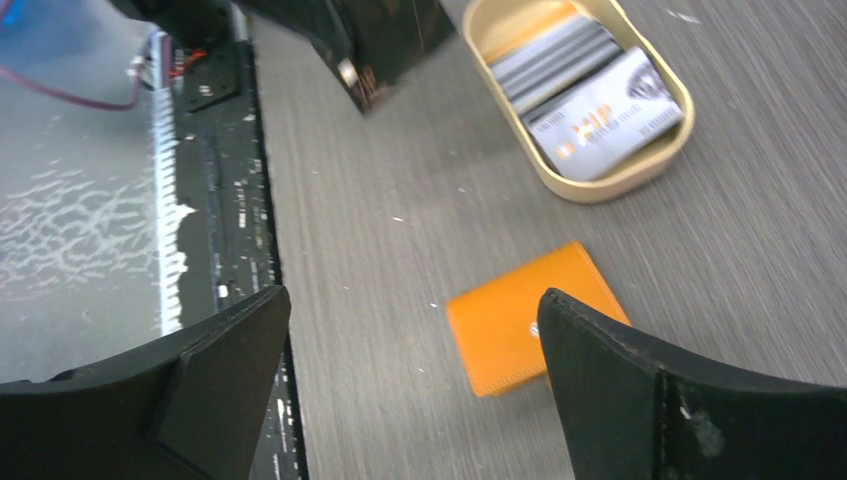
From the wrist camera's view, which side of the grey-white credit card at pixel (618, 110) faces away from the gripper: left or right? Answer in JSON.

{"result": "right"}

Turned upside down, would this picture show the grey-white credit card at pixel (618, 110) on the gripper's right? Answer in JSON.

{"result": "no"}

